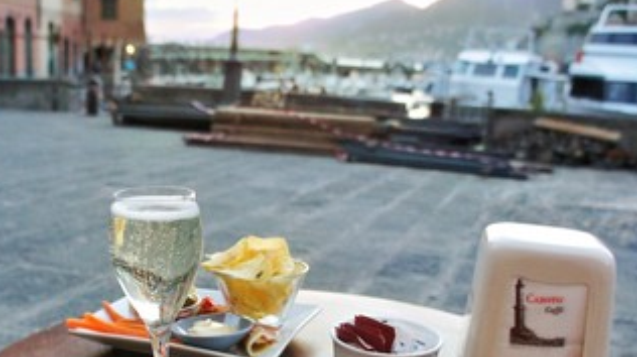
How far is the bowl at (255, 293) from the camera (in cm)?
75.5
